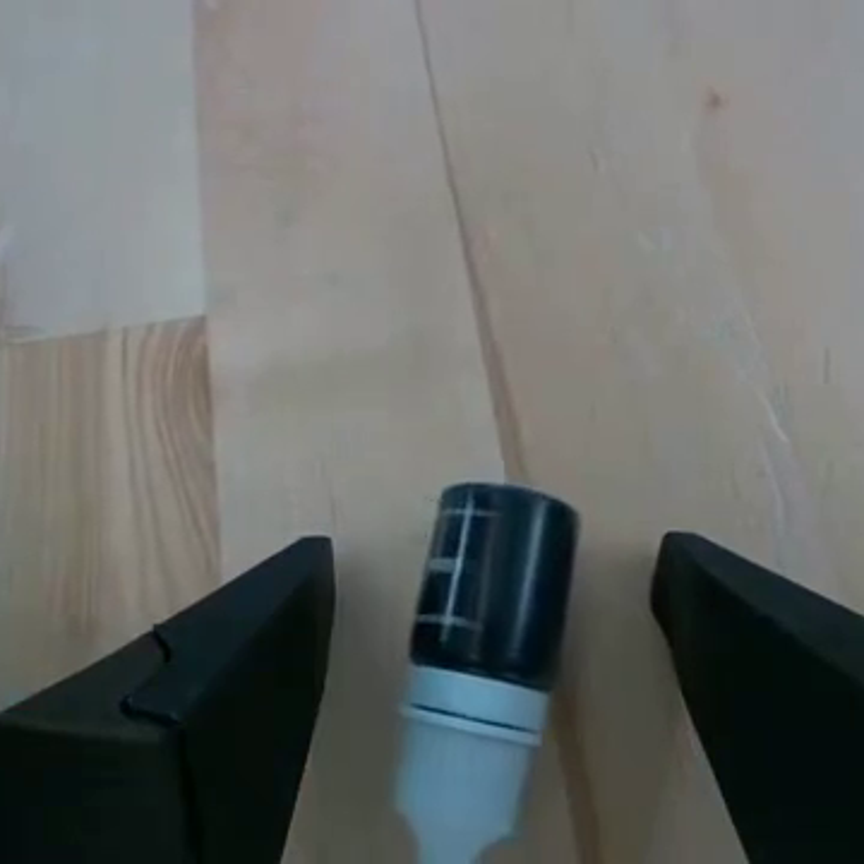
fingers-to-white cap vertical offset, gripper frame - Down: 0.9 centimetres
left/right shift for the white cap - Left: 0.9 centimetres
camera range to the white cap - 8.8 centimetres
